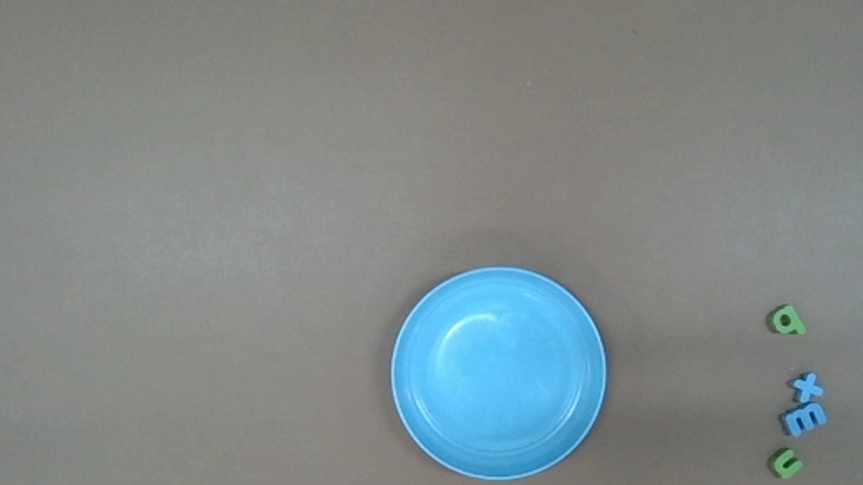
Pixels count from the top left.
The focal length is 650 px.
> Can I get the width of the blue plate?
About 0.202 m, judging by the image.
